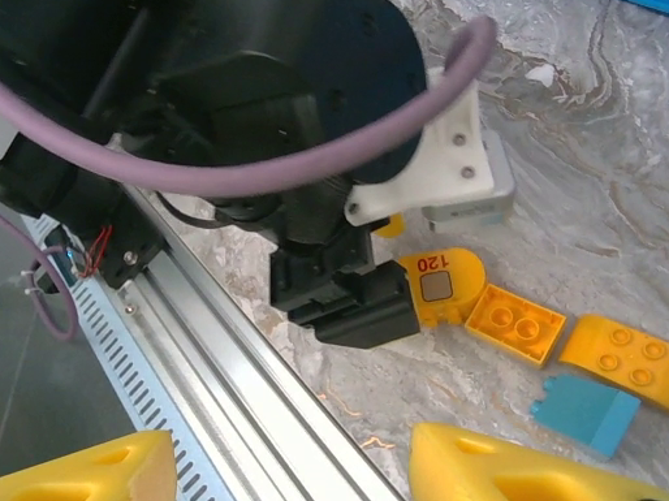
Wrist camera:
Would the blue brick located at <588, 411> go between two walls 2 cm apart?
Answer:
no
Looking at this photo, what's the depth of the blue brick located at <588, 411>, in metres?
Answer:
0.253 m
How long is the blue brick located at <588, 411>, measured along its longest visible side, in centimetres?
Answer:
5.0 cm
